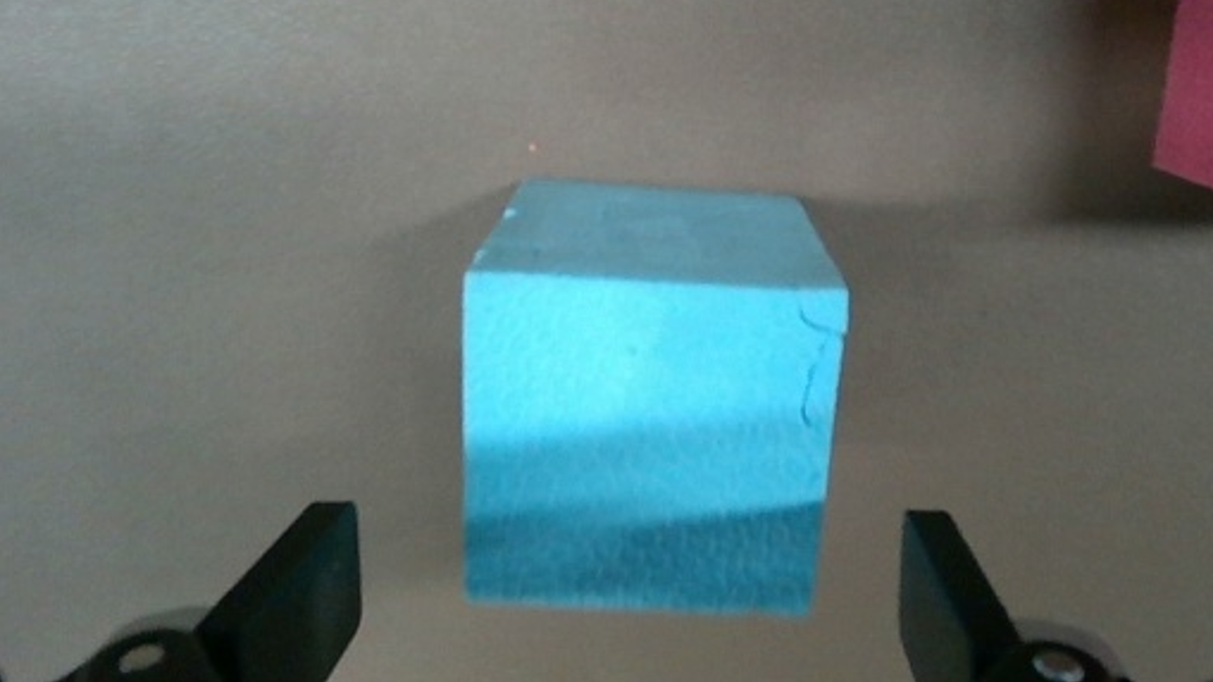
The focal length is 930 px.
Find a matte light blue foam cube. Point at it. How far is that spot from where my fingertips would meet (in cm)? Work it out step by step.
Where the fingertips would meet: pixel (631, 555), depth: about 16.4 cm
Matte light blue foam cube: pixel (658, 327), depth: about 14.3 cm
Forward = object depth - fingertip depth = 14.3 - 16.4 = -2.1 cm
Right of the fingertips: about 0.6 cm
Down from the fingertips: about -4.3 cm
Straight-line distance = sqrt(forward^2 + right^2 + down^2) = sqrt((-2.1)^2 + 0.6^2 + (-4.3)^2) = 4.8 cm
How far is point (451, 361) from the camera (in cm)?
20.9
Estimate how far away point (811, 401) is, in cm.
14.6
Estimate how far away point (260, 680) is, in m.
0.117
